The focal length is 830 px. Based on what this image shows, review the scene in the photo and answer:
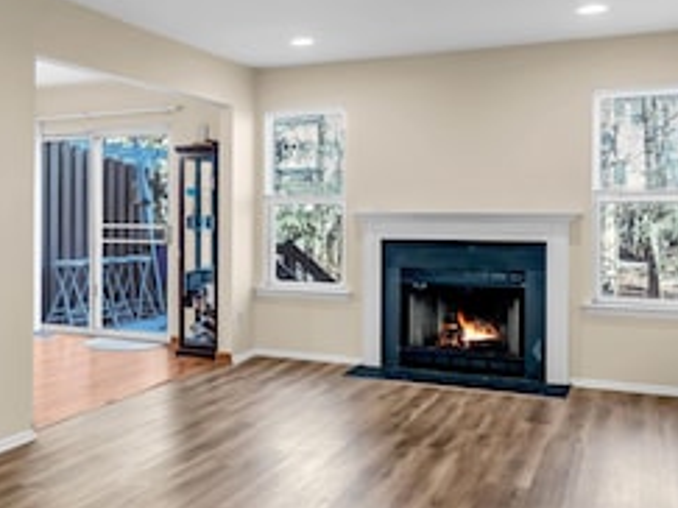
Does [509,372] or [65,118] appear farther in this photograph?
[65,118]

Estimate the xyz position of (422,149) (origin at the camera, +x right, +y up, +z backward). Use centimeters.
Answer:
(61, 84, -686)

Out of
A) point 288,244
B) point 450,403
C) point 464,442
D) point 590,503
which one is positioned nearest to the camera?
point 590,503

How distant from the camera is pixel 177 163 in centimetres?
758

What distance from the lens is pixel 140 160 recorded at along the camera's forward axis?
842cm

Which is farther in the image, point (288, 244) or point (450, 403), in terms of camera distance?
point (288, 244)

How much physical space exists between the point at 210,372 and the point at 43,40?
10.1ft

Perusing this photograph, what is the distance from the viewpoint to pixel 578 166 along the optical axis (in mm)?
6524

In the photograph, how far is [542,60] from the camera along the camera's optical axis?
6.55 m

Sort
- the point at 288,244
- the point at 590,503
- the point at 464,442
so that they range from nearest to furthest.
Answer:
the point at 590,503, the point at 464,442, the point at 288,244

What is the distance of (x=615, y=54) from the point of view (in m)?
6.39

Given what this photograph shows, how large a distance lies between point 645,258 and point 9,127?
4.53m

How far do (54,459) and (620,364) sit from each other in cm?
413

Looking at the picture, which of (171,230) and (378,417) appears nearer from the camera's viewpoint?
(378,417)

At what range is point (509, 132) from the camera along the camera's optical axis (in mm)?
6656

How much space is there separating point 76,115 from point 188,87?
242 cm

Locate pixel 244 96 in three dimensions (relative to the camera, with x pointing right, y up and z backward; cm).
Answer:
(-84, 137, -713)

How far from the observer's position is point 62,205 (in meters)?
8.67

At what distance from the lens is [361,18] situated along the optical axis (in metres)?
5.48

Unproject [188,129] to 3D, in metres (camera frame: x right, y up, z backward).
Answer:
(-1.42, 1.17, -7.64)

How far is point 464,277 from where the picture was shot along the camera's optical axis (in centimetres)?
677

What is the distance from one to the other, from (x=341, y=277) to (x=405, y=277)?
57cm

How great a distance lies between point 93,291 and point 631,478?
5.70 metres
